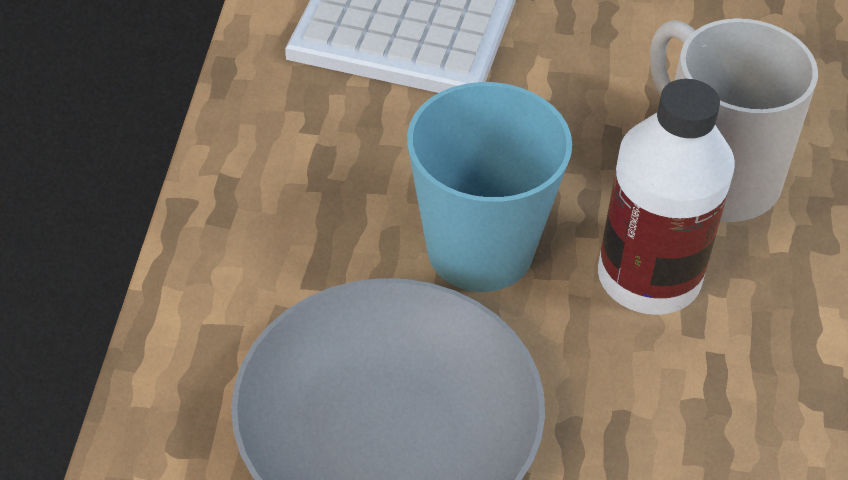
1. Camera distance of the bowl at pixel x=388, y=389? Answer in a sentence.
The z-distance from the camera to the bowl at pixel x=388, y=389 is 77.3 cm.
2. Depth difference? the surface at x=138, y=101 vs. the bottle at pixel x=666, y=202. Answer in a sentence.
The depth of the surface at x=138, y=101 minus the depth of the bottle at pixel x=666, y=202 comes out to 119.4 cm.
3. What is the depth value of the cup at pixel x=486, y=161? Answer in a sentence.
Measured from the camera, the cup at pixel x=486, y=161 is 83.2 cm away.
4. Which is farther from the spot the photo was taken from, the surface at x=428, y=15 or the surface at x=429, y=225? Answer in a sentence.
Of the surface at x=428, y=15 and the surface at x=429, y=225, the more remote from the camera is the surface at x=428, y=15.
